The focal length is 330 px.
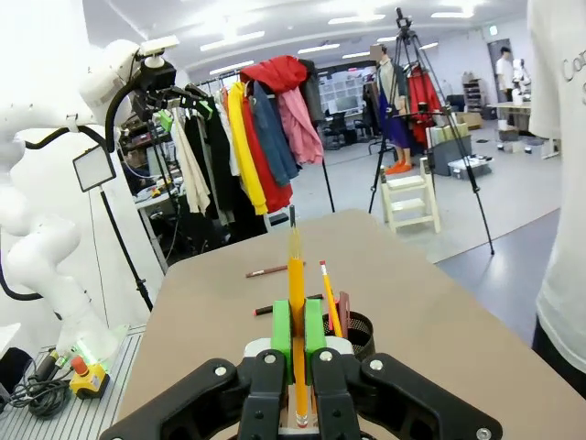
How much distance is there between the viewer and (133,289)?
1865 mm

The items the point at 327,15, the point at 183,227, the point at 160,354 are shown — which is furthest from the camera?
the point at 327,15

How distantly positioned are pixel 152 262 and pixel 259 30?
4.229 m

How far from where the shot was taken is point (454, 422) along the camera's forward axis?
0.079 m

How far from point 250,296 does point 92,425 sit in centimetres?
48.7

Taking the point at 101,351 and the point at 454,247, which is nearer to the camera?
the point at 101,351

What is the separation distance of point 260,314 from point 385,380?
1.717 feet

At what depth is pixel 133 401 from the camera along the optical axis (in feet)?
1.463

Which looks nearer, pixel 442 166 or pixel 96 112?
pixel 96 112

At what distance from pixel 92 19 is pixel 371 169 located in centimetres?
423.7

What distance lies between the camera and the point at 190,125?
73.41 inches

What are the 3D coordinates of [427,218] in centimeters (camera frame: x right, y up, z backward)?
(114.2, 8.7, -268.2)

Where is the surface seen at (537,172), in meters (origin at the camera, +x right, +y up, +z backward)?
(2.910, 0.668, -3.173)

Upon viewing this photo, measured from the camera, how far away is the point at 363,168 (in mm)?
4936

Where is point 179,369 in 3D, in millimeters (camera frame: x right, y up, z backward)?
(-192, -238, -505)

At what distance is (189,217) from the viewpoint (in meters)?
3.083

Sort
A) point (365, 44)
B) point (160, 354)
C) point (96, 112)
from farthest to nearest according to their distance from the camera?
point (365, 44)
point (96, 112)
point (160, 354)

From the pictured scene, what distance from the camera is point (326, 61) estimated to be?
5.582 metres

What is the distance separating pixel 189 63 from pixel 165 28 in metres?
1.598

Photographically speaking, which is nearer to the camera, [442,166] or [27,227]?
[27,227]

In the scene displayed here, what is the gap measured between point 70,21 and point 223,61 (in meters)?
4.605

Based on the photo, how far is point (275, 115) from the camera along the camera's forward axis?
1.905 m

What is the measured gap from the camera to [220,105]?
5.959ft
